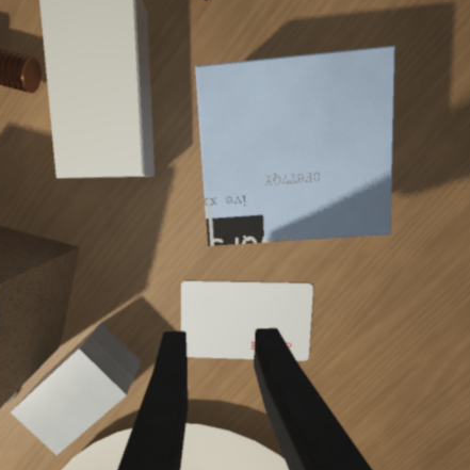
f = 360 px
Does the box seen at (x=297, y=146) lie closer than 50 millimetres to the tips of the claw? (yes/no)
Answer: no
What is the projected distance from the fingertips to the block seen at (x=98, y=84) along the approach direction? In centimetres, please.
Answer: around 9.9 centimetres
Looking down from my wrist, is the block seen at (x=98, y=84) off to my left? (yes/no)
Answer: yes
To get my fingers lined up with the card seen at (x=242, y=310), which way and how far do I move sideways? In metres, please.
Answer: right 0.025 metres
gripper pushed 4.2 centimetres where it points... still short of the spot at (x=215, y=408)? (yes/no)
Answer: yes
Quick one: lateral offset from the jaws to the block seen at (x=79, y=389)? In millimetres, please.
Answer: left 76 millimetres
